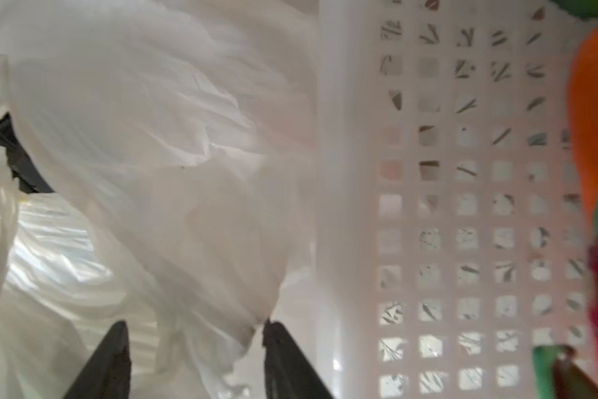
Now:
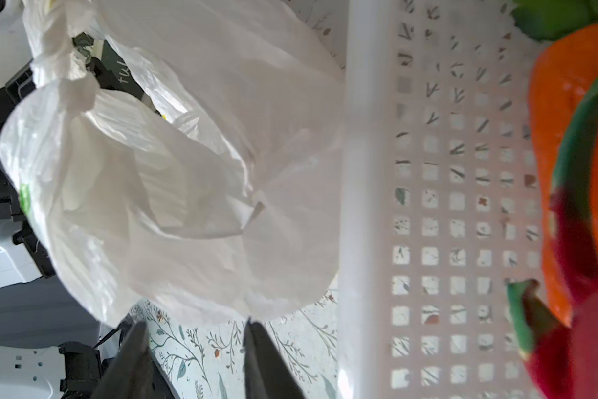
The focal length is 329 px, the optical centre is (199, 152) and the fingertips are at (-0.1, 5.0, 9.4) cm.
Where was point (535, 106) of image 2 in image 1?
[576, 109]
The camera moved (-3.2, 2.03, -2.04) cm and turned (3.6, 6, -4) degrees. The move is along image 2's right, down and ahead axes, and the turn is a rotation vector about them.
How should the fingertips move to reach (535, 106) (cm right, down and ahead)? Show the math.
In image 1: (576, 109)
Lens distortion: small
Corrected for the turn = (576, 109) rotated by (-3.6, -6, 4) degrees = (505, 156)
Shift in y = 156 - 106 = 50 px
Pixels from centre = 156 - 152 = 4 px
Depth = (focal length * move down - pixels from centre * move ahead) / shift = (329 * 2.03 - 4 * (-2.04)) / 50 = (667.87 - (-8.16)) / 50 = 676.03 / 50 = 13.5 cm
Right of the camera = (x - centre x) * depth / focal length = (535 - 199) * 13.5 / 329 = 13.8 cm
Down from the camera = (y - centre y) * depth / focal length = (106 - 152) * 13.5 / 329 = -1.9 cm
From the fingertips = (right, down, depth) - fingertips = (13.8, -1.9, 13.5) - (-0.1, 5.0, 9.4) = (13.9, -6.9, 4.1) cm
If I closed now, would that point be between the fingertips? no
